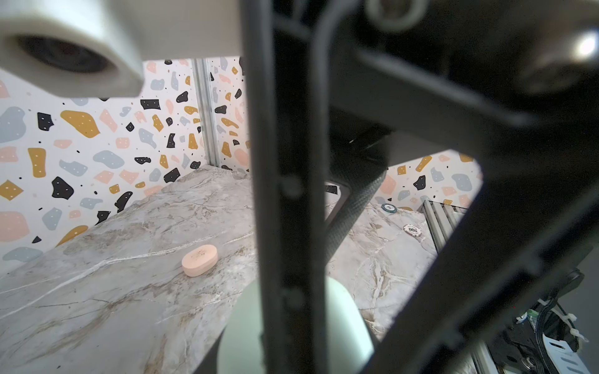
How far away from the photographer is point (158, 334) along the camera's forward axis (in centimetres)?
28.1

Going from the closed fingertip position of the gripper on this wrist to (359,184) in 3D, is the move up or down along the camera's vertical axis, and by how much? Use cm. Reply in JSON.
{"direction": "up", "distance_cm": 5.7}

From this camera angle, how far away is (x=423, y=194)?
62.9 centimetres

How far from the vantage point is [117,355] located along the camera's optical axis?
258mm

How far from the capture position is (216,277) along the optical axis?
1.188 feet

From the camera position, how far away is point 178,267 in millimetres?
373

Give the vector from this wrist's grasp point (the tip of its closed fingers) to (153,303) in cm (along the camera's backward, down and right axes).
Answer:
(-22.1, 9.8, -21.3)

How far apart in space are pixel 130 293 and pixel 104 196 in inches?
10.92

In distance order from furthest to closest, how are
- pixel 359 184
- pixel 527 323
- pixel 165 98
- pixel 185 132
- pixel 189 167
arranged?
pixel 189 167
pixel 185 132
pixel 165 98
pixel 527 323
pixel 359 184

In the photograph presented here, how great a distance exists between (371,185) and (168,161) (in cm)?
67.4

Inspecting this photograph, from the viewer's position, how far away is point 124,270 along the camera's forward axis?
362 millimetres

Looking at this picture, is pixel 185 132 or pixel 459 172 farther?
pixel 185 132

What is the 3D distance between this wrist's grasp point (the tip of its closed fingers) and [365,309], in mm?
286

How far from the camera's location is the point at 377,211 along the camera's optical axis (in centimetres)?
56.2

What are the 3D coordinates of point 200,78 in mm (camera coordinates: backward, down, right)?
(-648, -348, -294)

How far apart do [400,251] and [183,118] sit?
0.688 meters

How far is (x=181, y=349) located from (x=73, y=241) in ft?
1.104

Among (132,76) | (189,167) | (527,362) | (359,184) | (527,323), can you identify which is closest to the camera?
(132,76)

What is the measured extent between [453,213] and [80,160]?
0.898 meters

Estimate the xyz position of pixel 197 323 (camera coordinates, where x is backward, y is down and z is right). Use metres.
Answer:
(-0.297, 0.167, -0.140)

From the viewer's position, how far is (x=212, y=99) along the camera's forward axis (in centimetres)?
69.7

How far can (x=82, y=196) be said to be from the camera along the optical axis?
44.0cm

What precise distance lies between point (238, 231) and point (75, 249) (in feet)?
0.980

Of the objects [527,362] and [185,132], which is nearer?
[527,362]

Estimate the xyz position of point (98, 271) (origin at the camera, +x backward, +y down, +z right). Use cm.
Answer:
(-35.5, 11.7, -33.7)

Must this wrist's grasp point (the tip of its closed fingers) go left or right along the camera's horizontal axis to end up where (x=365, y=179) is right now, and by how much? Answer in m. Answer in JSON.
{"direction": "right", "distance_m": 0.036}

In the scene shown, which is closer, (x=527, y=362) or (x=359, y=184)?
(x=359, y=184)
